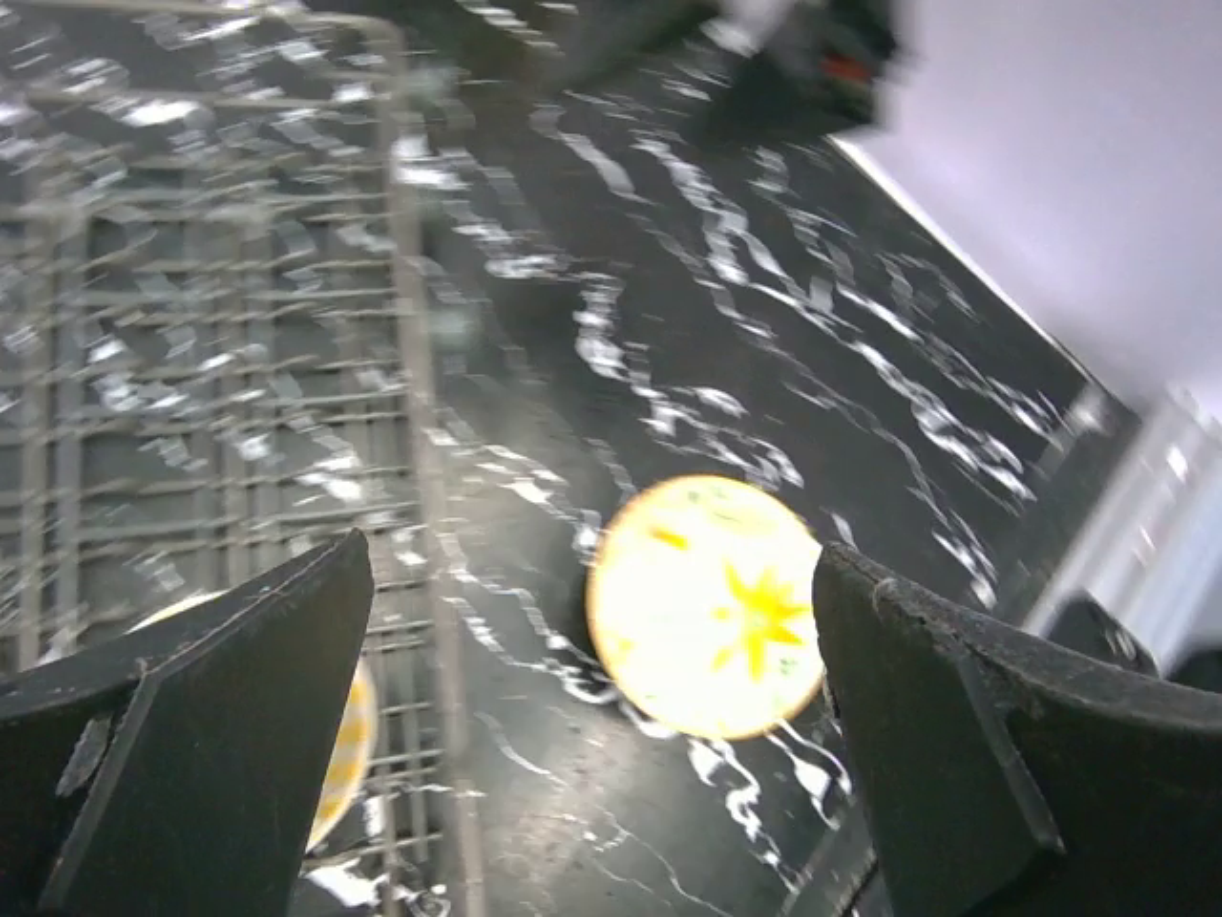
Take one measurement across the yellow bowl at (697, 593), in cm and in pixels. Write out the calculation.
True size ≈ 12.1 cm
Opposite edges: (700, 476), (708, 737)
Size in the image = √((708 - 700)² + (737 - 476)²) = 261 px
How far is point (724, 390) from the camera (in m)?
0.445
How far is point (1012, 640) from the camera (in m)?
0.092
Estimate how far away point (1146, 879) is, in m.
0.061
